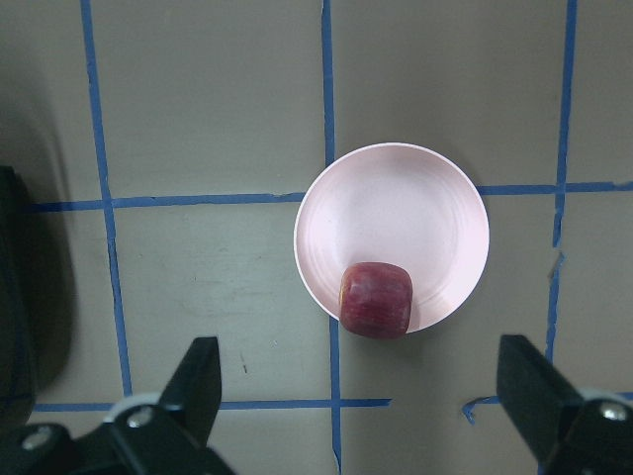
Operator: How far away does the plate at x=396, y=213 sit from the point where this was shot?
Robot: The depth is 48.1 centimeters.
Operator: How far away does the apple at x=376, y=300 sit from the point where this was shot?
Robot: The depth is 42.9 centimeters.
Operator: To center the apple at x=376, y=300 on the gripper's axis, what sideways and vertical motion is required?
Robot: You'd move 3.0 centimeters right and 7.6 centimeters down.
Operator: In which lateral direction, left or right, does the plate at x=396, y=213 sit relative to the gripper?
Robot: My answer: right.
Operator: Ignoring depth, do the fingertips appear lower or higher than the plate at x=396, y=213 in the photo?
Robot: The fingertips are lower in the photo.
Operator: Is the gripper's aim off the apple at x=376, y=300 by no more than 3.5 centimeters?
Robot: no
